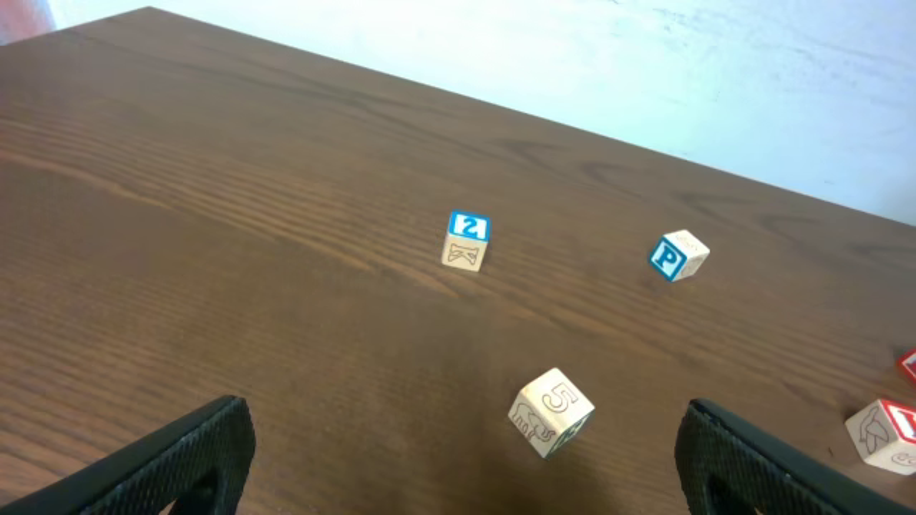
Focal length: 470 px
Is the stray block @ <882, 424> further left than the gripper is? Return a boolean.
false

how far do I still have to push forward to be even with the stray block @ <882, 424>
13.9 cm

